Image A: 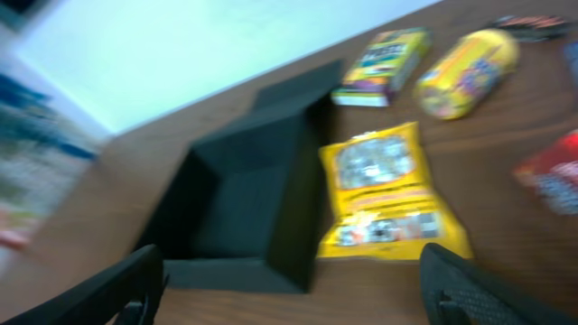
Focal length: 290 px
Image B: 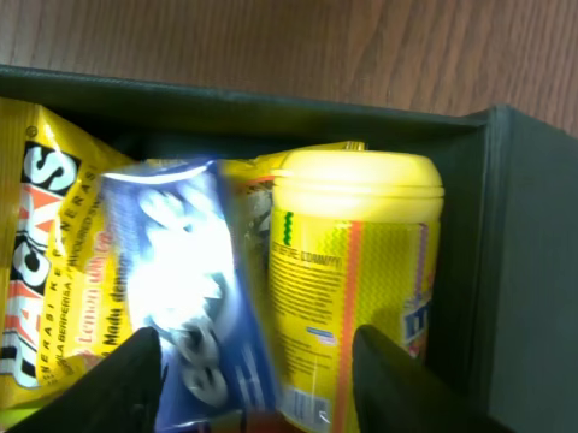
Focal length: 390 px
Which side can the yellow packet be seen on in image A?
right
